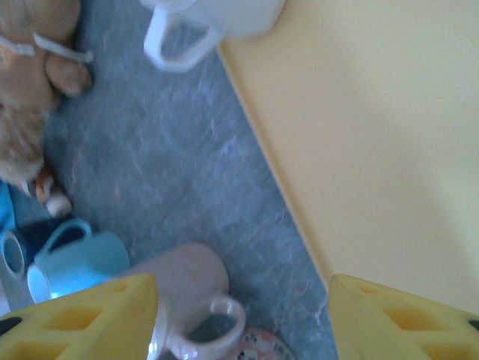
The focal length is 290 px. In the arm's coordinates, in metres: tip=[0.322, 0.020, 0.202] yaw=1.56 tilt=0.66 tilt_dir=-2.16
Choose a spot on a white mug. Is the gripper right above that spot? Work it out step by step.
White mug: pixel (238, 19)
Spot straight below the gripper: (361, 198)
Gap right in the image ≈ -0.081 m
Gap up in the image ≈ 0.139 m
Image right, in the arm's axes = (cos(yaw), sin(yaw)) = (cos(1.56), sin(1.56)) = (0.011, 1.000)
Image up, in the arm's axes = (-sin(yaw), cos(yaw)) = (-1.000, 0.011)
Move = gap right * image right + gap up * image up = -0.081 * (0.011, 1.000) + 0.139 * (-1.000, 0.011) = (-0.140, -0.079) m
Target = tip + move = (0.322, 0.020) + (-0.140, -0.079) = (0.182, -0.059) m
Length of the move = sqrt((-0.140)^2 + (-0.079)^2) = 0.161 m
Lined up (within 0.02 m)? 0.161 >= 0.02, so no
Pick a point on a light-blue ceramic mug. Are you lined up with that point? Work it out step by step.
Light-blue ceramic mug: pixel (82, 264)
Spot straight below the gripper: (361, 198)
Gap right in the image ≈ -0.326 m
Gap up in the image ≈ -0.108 m
Image right, in the arm's axes = (cos(yaw), sin(yaw)) = (cos(1.56), sin(1.56)) = (0.011, 1.000)
Image up, in the arm's axes = (-sin(yaw), cos(yaw)) = (-1.000, 0.011)
Move = gap right * image right + gap up * image up = -0.326 * (0.011, 1.000) + (-0.108) * (-1.000, 0.011) = (0.104, -0.327) m
Target = tip + move = (0.322, 0.020) + (0.104, -0.327) = (0.426, -0.307) m
Length of the move = sqrt(0.104^2 + (-0.327)^2) = 0.343 m
Lined up (within 0.02 m)? 0.343 >= 0.02, so no
